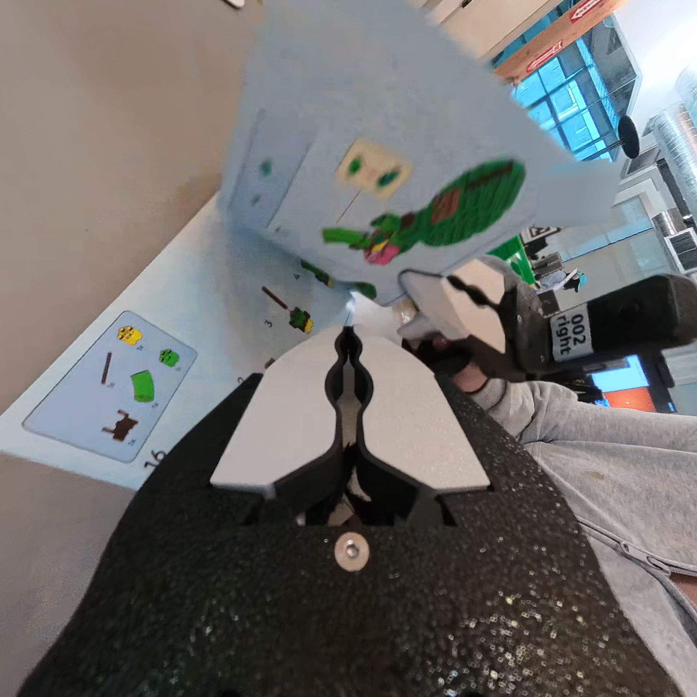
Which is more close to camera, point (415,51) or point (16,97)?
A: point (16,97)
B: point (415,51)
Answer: B: point (415,51)
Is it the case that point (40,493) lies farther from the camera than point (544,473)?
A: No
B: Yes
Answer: B: Yes
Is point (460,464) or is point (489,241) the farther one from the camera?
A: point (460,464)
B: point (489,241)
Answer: B: point (489,241)
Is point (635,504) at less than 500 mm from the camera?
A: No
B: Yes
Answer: B: Yes
